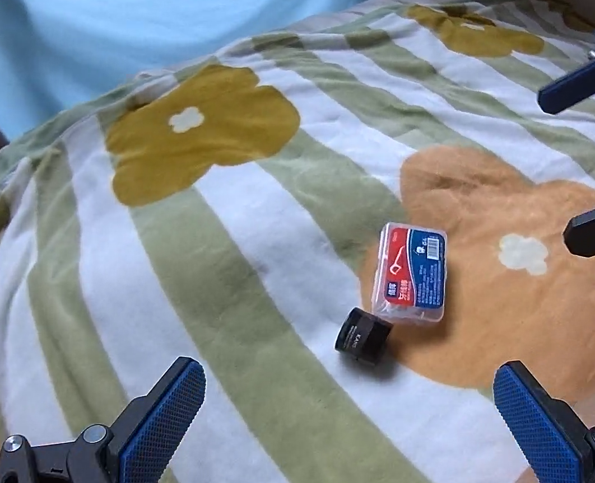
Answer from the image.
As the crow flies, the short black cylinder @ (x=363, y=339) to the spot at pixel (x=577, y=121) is 42.1 centimeters.
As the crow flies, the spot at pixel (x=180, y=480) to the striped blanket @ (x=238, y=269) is 16.6 centimeters.
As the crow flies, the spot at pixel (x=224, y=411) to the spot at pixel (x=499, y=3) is 105.8 centimeters.
